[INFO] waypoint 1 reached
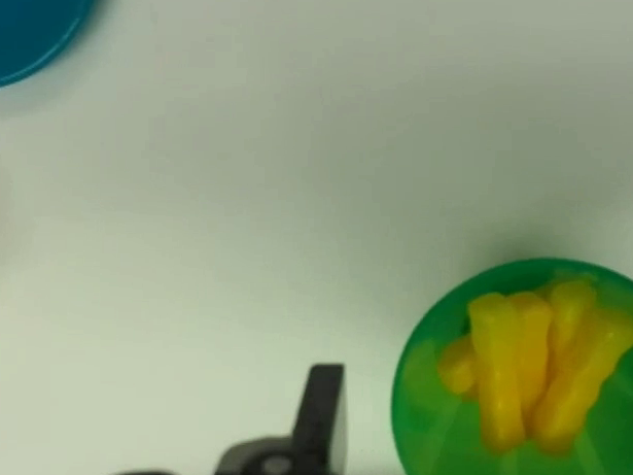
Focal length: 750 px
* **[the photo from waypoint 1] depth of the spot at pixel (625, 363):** 7.9 inches
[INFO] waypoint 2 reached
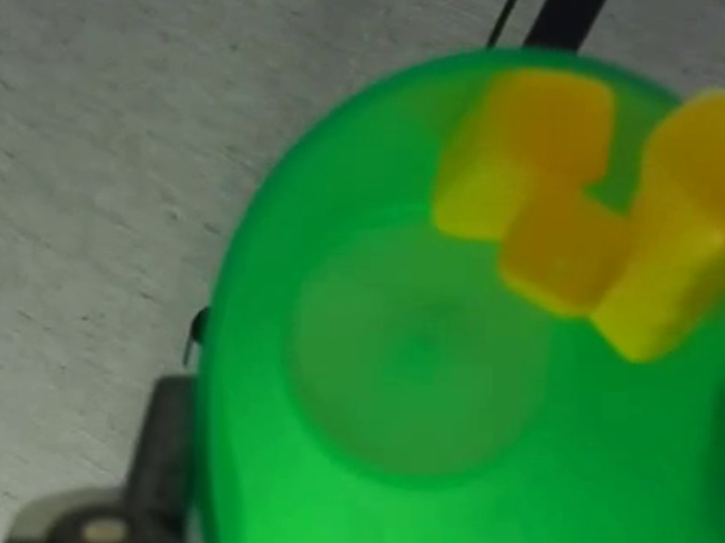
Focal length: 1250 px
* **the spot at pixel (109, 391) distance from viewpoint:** 43.6 inches
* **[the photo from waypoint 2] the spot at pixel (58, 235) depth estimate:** 43.9 inches
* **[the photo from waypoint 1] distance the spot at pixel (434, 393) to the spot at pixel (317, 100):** 4.3 inches
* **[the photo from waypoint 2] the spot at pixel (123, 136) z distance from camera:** 43.1 inches
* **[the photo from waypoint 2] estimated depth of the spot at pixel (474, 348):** 6.5 inches
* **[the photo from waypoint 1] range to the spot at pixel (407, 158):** 10.1 inches
